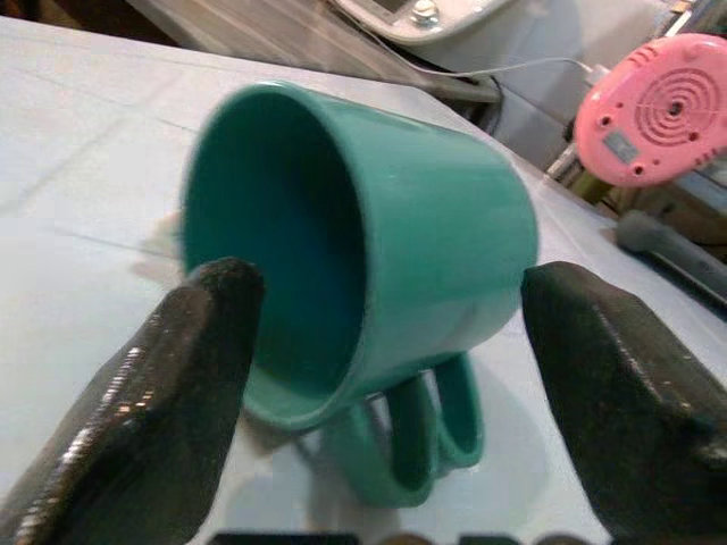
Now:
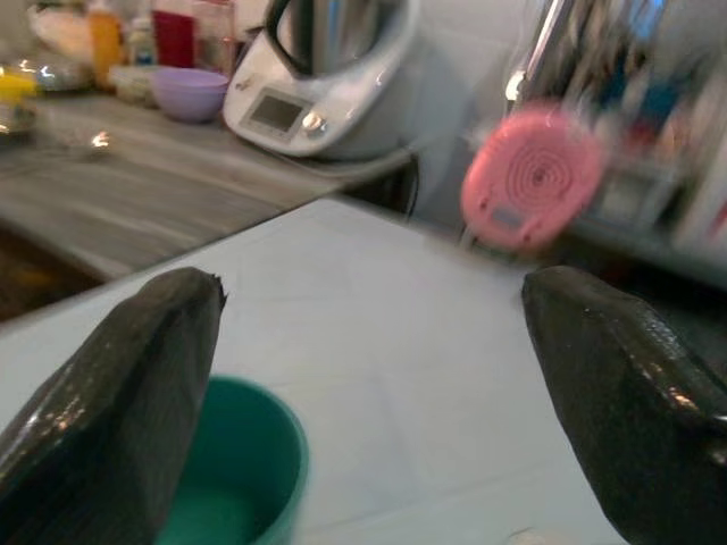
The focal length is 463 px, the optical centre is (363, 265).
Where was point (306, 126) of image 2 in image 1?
[418, 9]
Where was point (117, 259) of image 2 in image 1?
[216, 39]
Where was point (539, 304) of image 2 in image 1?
on the gripper
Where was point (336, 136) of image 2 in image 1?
[445, 33]
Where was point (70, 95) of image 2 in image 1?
out of view
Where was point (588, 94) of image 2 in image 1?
out of view
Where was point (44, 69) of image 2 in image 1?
out of view
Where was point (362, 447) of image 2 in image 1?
hidden
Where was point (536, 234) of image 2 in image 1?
[650, 170]
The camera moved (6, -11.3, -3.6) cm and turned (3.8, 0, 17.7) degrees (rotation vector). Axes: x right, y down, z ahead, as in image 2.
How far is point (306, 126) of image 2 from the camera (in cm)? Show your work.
Match in image 1: (418, 9)
Lens distortion: small
Without the rotation = (418, 9) rotated by (-3.8, 0, -17.7) degrees = (343, 43)
Disparity in y = 43 − 126 = -83 px
Pixels from centre = 43 − 265 = -222 px
Depth = (focal length × move down − pixels from centre × move ahead) / disparity = (463 × (-11.3) − (-222) × (-3.6)) / (-83) = (-5231.9 − 799.2) / (-83) = -6031.1 / (-83) = 72.7 cm
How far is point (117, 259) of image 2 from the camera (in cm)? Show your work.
Match in image 1: (216, 39)
Lens distortion: small
Without the rotation = (216, 39) rotated by (-3.8, 0, -17.7) degrees = (164, 129)
Disparity in y = 129 − 259 = -130 px
Pixels from centre = 129 − 265 = -136 px
Depth = (focal length × move down − pixels from centre × move ahead) / disparity = (463 × (-11.3) − (-136) × (-3.6)) / (-130) = (-5231.9 − 489.6) / (-130) = -5721.5 / (-130) = 44.0 cm
